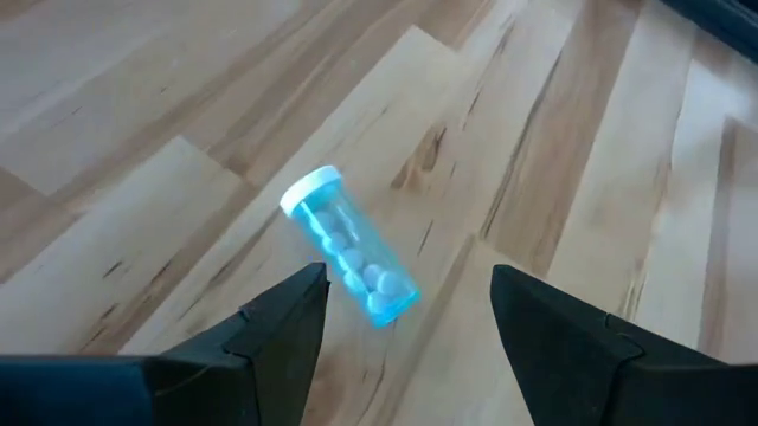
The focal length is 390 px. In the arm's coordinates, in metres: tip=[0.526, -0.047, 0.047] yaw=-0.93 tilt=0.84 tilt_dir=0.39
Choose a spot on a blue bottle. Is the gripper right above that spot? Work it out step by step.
Blue bottle: at (349, 260)
Spot straight below the gripper: (377, 313)
Gap right in the picture ≈ -0.011 m
Gap up in the picture ≈ 0.020 m
Picture right, in the arm's axes = (cos(yaw), sin(yaw)) = (cos(-0.93), sin(-0.93)) = (0.598, -0.802)
Picture up, in the arm's axes = (-sin(yaw), cos(yaw)) = (0.802, 0.598)
Move = gap right · picture right + gap up · picture up = -0.011 · (0.598, -0.802) + 0.020 · (0.802, 0.598) = (0.009, 0.021) m
Goal = tip + move = (0.526, -0.047) + (0.009, 0.021) = (0.535, -0.026) m
Distance to move = √(0.009² + 0.021²) = 0.023 m
Lined up (within 0.02 m)? 0.023 ≥ 0.02, so no
